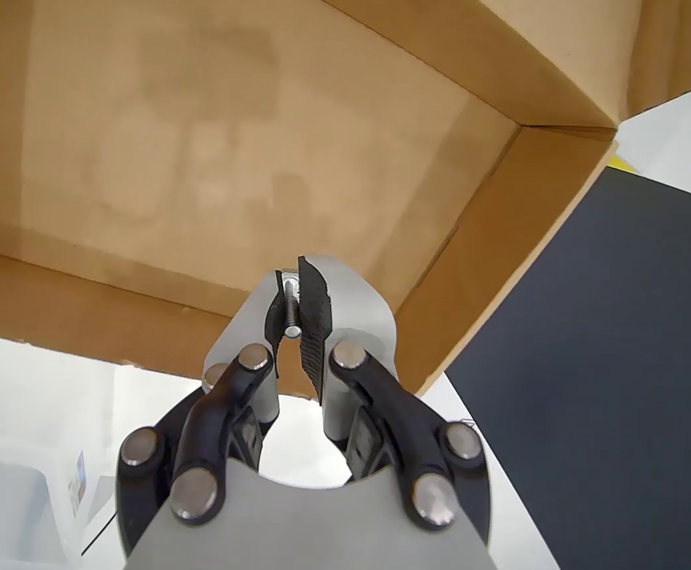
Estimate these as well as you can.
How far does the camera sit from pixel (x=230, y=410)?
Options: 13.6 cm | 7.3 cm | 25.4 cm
7.3 cm

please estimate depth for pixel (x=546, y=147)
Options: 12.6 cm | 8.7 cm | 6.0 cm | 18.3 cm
18.3 cm

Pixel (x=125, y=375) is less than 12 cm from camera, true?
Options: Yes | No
No

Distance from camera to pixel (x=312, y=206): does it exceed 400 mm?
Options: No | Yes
No

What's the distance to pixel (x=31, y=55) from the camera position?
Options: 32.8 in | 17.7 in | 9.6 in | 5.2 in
5.2 in

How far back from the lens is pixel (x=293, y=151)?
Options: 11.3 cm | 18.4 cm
18.4 cm

